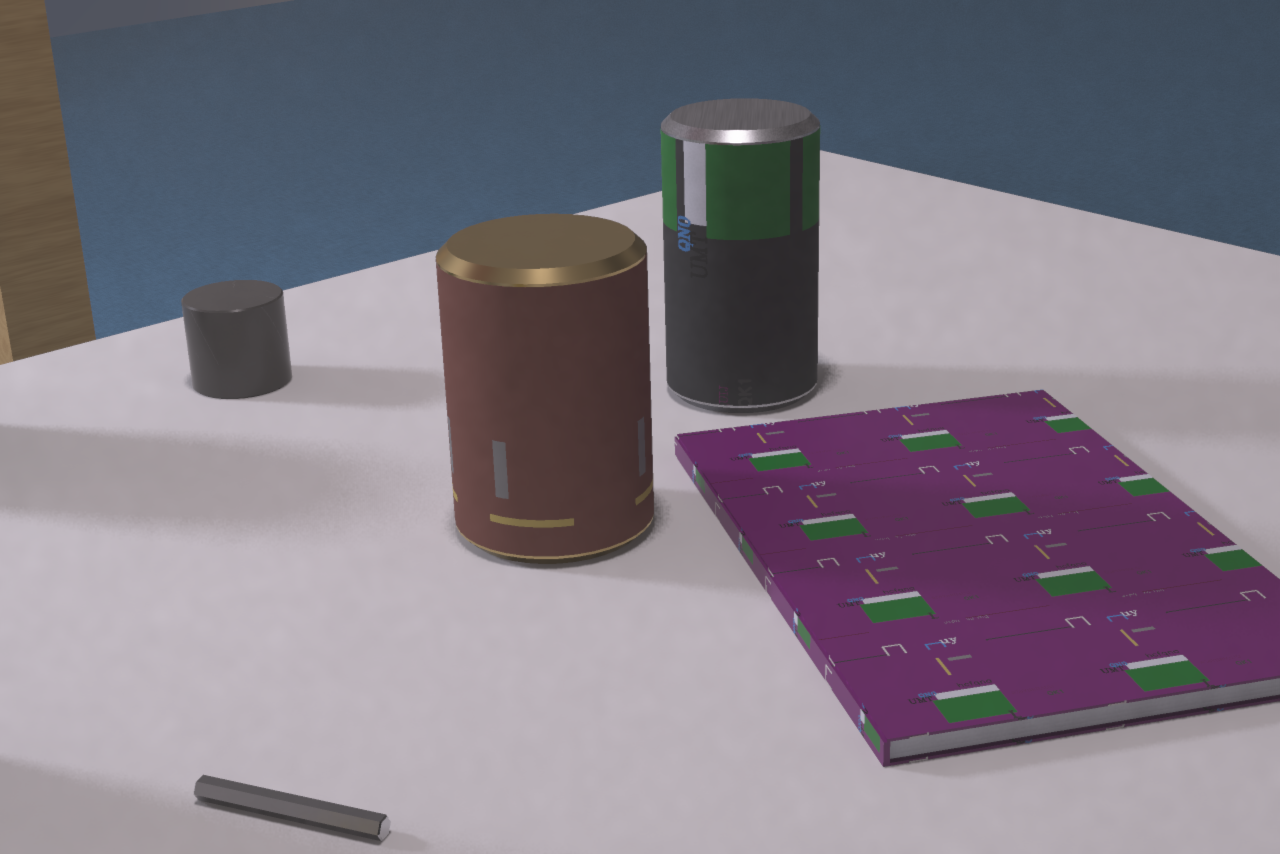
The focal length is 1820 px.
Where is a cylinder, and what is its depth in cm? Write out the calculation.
Location: (237, 339)
Endpoints: (230, 281), (244, 397)
Size in pixels = sqrt((244 - 230)^2 + (397 - 281)^2) = 117 px
Real size: about 5.5 cm
Distance = focal length * real size / size in pixels = 1820 * 5.5 / 117 = 85.6 cm
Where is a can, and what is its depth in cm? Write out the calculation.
Location: (741, 253)
Endpoints: (740, 98), (740, 412)
Size in pixels = 412 - 98 = 314 px
Real size: about 13.2 cm
Distance = focal length * real size / size in pixels = 1820 * 13.2 / 314 = 76.5 cm
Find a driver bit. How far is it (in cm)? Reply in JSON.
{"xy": [292, 807], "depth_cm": 50.3}
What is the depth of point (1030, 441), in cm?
71.3
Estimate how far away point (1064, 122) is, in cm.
381.1
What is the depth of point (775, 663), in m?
0.578
